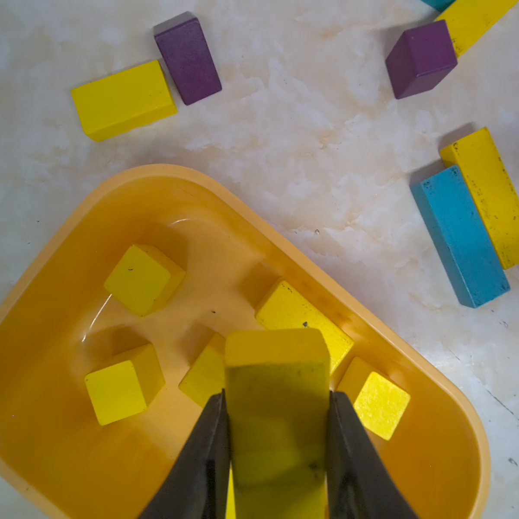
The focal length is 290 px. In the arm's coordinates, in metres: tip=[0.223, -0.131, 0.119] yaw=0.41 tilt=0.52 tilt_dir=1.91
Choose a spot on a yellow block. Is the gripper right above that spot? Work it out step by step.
Yellow block: pixel (277, 359)
Going straight down, the gripper lands at: (273, 412)
Gap right in the image ≈ 0.000 m
Gap up in the image ≈ 0.021 m
Image right, in the arm's axes = (cos(yaw), sin(yaw)) = (cos(0.41), sin(0.41)) = (0.917, 0.399)
Image up, in the arm's axes = (-sin(yaw), cos(yaw)) = (-0.399, 0.917)
Move = gap right * image right + gap up * image up = 0.000 * (0.917, 0.399) + 0.021 * (-0.399, 0.917) = (-0.008, 0.019) m
Goal = tip + move = (0.223, -0.131) + (-0.008, 0.019) = (0.215, -0.112) m
Length of the move = sqrt((-0.008)^2 + 0.019^2) = 0.021 m
Lined up (within 0.02 m)? 0.021 >= 0.02, so no
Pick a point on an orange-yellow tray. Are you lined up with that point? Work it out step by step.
Orange-yellow tray: pixel (169, 174)
Going straight down, the gripper lands at: (273, 412)
Gap right in the image ≈ -0.049 m
Gap up in the image ≈ 0.087 m
Image right, in the arm's axes = (cos(yaw), sin(yaw)) = (cos(0.41), sin(0.41)) = (0.917, 0.399)
Image up, in the arm's axes = (-sin(yaw), cos(yaw)) = (-0.399, 0.917)
Move = gap right * image right + gap up * image up = -0.049 * (0.917, 0.399) + 0.087 * (-0.399, 0.917) = (-0.080, 0.060) m
Goal = tip + move = (0.223, -0.131) + (-0.080, 0.060) = (0.143, -0.071) m
Length of the move = sqrt((-0.080)^2 + 0.060^2) = 0.100 m
Lined up (within 0.02 m)? 0.100 >= 0.02, so no
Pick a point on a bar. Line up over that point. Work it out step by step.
Bar: pixel (491, 198)
Going straight down, the gripper lands at: (273, 412)
Gap right in the image ≈ 0.155 m
Gap up in the image ≈ 0.088 m
Image right, in the arm's axes = (cos(yaw), sin(yaw)) = (cos(0.41), sin(0.41)) = (0.917, 0.399)
Image up, in the arm's axes = (-sin(yaw), cos(yaw)) = (-0.399, 0.917)
Move = gap right * image right + gap up * image up = 0.155 * (0.917, 0.399) + 0.088 * (-0.399, 0.917) = (0.107, 0.143) m
Goal = tip + move = (0.223, -0.131) + (0.107, 0.143) = (0.330, 0.012) m
Length of the move = sqrt(0.107^2 + 0.143^2) = 0.179 m
Lined up before the move (within 0.02 m)? 0.179 >= 0.02, so no
